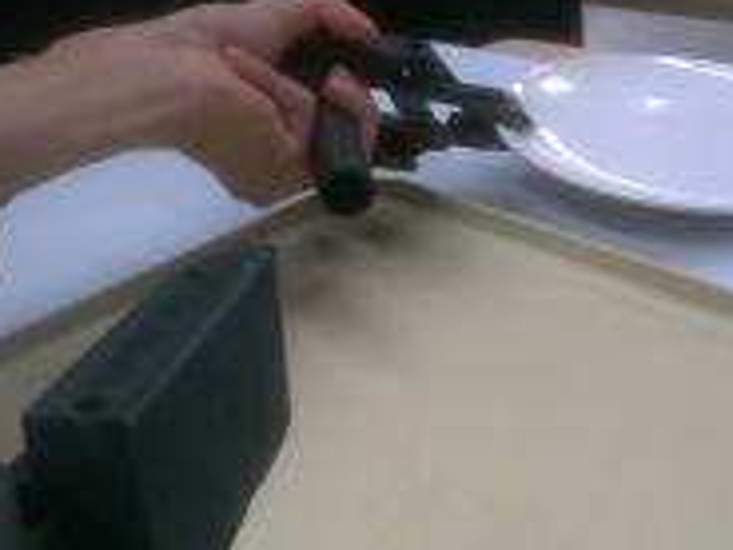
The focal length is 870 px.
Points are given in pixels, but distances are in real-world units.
### Estimate the distance that separates the spot at (663, 169) and the spot at (651, 17). Tell me briefly.
Approximately 148.6 centimeters.

### Locate the tray with one point.
(563, 456)

### How far away does the spot at (635, 416) sit from the point where this was shot? Tell me briefly.
The camera is 28.7 centimeters from the spot at (635, 416).

